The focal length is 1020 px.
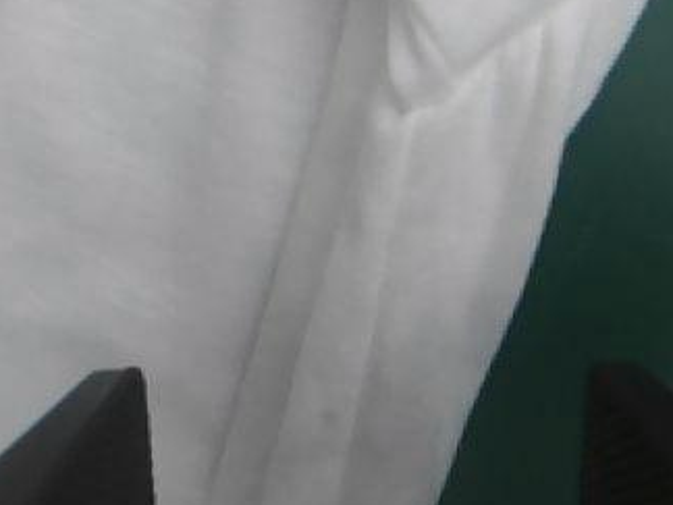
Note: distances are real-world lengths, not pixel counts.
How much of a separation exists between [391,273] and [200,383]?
4.0 cm

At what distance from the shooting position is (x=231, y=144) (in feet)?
0.530

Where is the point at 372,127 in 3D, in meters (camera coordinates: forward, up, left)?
(0.146, 0.018, -0.005)

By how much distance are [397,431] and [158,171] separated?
55 millimetres

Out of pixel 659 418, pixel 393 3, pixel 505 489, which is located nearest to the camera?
pixel 659 418

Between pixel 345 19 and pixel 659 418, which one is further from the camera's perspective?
pixel 345 19

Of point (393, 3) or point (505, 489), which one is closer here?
point (393, 3)

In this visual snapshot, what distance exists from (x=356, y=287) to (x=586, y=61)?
4.7cm

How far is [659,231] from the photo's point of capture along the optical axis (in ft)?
0.505

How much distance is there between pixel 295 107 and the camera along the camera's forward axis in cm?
15.9

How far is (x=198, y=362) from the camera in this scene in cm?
16.9

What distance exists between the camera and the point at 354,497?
162mm

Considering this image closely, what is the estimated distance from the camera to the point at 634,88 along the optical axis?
5.93 inches

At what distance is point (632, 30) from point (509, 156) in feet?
0.086

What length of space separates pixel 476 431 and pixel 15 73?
0.094 m

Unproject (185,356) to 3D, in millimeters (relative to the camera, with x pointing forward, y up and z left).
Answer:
(169, -17, 25)

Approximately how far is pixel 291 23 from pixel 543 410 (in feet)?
0.235

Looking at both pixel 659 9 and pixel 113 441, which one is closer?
pixel 113 441

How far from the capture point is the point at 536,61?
5.67 inches

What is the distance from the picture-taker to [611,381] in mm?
112

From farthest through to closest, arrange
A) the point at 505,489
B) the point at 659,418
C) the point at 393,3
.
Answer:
the point at 505,489 → the point at 393,3 → the point at 659,418

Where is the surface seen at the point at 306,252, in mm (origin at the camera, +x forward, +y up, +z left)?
(161, 0, 5)

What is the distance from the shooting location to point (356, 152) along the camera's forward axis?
0.502 feet
